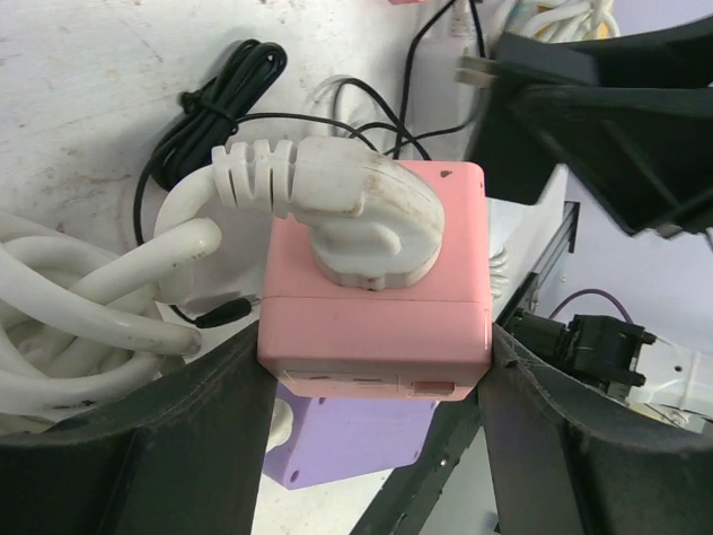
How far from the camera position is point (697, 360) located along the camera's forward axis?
46.4 cm

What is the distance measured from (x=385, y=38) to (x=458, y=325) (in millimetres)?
186

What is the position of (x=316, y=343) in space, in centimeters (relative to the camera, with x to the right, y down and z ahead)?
(-0.9, 1.8, 11.9)

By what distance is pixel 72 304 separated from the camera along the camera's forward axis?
107mm

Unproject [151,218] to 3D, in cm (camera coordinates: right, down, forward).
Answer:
(-6.8, -1.6, 16.8)

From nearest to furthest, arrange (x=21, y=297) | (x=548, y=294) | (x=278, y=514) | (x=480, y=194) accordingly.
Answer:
(x=21, y=297) → (x=480, y=194) → (x=278, y=514) → (x=548, y=294)

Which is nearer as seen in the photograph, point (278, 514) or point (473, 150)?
point (473, 150)

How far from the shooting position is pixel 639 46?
0.685 ft

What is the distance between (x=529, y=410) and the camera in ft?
0.284

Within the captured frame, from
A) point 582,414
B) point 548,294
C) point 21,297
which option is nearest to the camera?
point 582,414

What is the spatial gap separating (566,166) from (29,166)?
197 millimetres

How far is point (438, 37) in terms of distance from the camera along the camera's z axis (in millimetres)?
286

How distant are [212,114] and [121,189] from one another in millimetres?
38

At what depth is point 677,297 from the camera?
0.733 m

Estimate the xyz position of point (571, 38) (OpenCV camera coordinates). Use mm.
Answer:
(147, -157, 323)

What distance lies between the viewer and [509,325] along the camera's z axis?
555 mm

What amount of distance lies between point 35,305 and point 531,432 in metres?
0.102

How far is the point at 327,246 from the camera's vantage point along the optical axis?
0.115 meters

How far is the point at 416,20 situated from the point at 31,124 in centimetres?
20.6

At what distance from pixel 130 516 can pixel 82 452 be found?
16 mm

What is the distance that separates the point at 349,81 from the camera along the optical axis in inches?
9.18

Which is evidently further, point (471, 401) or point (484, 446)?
point (484, 446)

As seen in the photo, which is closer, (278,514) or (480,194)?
(480,194)
